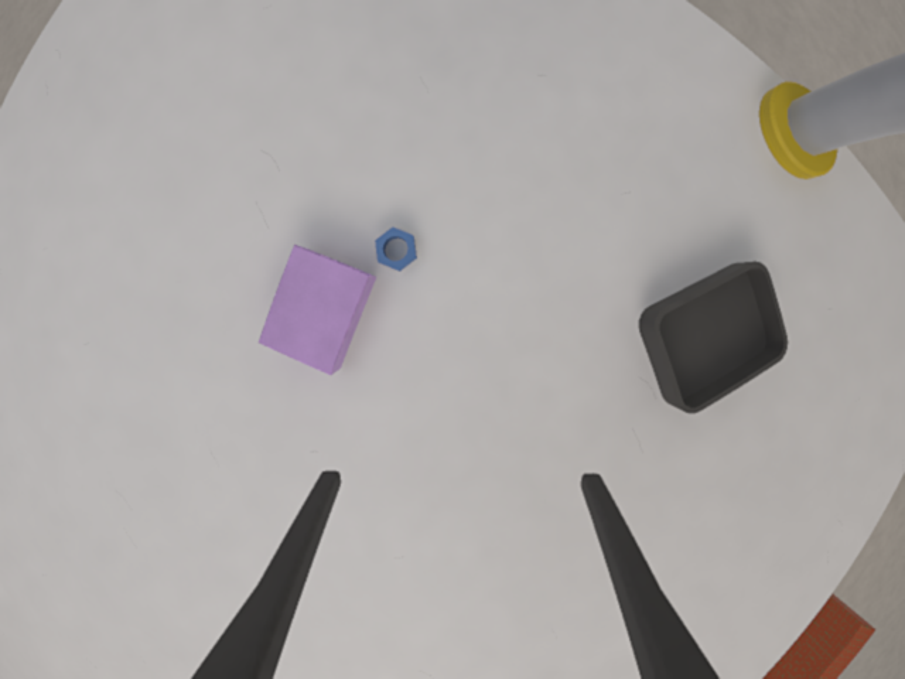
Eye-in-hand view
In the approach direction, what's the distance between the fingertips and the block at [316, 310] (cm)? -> Approximately 14.9 cm.
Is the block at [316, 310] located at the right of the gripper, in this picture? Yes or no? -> no
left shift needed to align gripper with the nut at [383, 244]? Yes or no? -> yes
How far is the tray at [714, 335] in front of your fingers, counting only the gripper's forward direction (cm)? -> I'd say 18.2 cm.
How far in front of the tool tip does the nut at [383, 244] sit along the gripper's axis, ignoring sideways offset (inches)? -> About 7.0 in, forward only.
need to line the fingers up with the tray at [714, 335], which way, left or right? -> Right, that's it.
